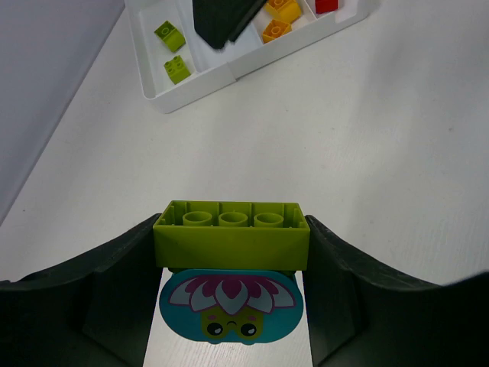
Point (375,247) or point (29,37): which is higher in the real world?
point (29,37)
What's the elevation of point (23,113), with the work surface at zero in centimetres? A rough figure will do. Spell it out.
four centimetres
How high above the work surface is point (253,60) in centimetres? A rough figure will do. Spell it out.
two centimetres
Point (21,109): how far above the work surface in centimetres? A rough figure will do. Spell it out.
five centimetres
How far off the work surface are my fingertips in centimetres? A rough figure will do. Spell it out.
twenty-two centimetres
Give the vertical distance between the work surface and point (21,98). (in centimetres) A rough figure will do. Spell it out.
six centimetres
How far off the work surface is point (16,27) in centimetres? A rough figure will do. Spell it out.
twelve centimetres
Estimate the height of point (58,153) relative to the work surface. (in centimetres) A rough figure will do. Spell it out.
zero centimetres
